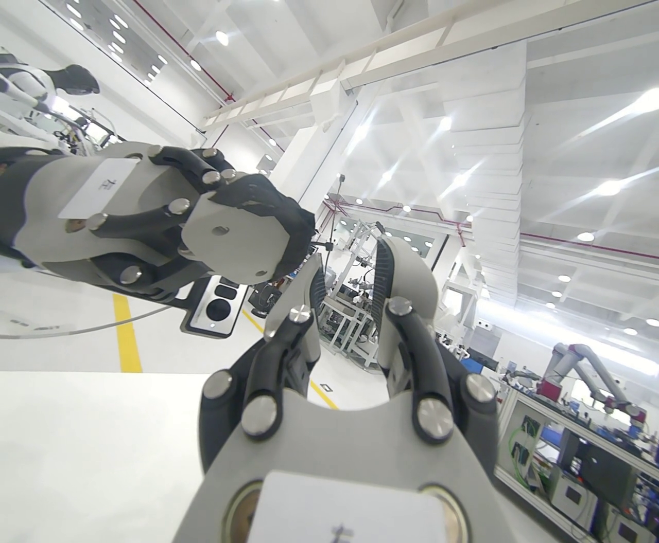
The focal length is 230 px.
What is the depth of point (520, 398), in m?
2.36
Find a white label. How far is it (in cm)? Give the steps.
Position in the image: (298, 508)
Opposite edges: (257, 507), (441, 507)
Size in pixels = 441 − 257 = 184 px
Real size ≈ 3.6 cm
Distance from the camera = focal length × real size ÷ size in pixels = 230 × 3.6 ÷ 184 = 4.5 cm
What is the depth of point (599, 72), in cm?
251.8
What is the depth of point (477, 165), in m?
4.00
